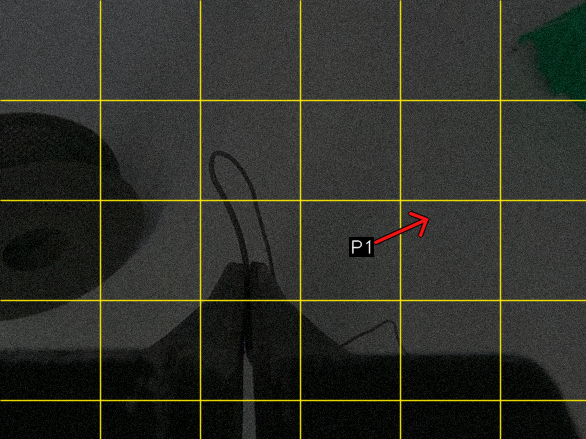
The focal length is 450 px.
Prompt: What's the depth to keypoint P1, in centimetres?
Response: Around 42.3 cm

